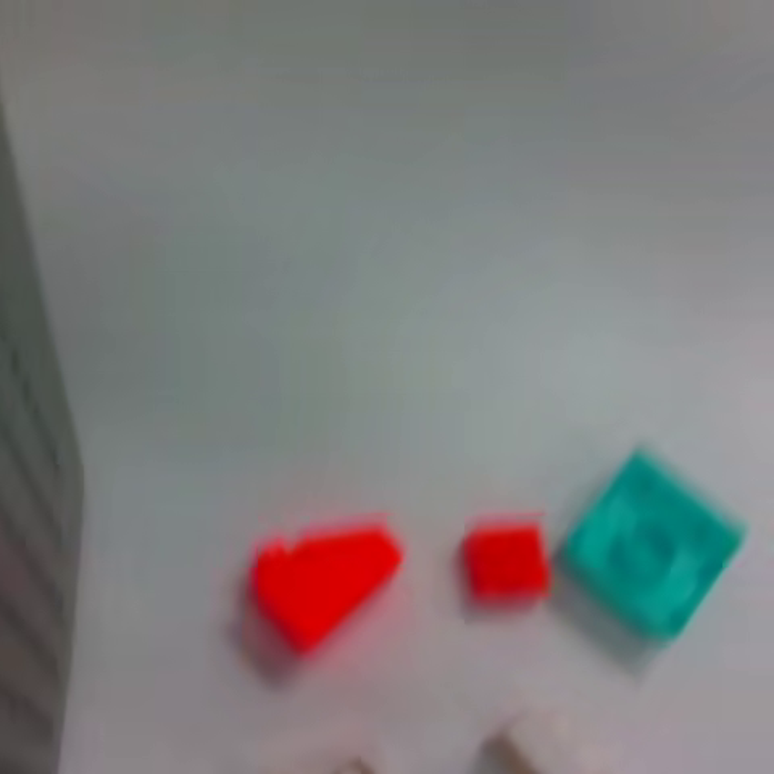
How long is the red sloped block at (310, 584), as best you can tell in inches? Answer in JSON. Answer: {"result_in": 1.2}
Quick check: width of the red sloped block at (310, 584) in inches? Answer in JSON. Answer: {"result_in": 0.8}
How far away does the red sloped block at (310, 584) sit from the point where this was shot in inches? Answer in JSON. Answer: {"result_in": 8.8}
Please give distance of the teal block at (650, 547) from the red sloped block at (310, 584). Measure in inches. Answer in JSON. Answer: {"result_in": 3.3}
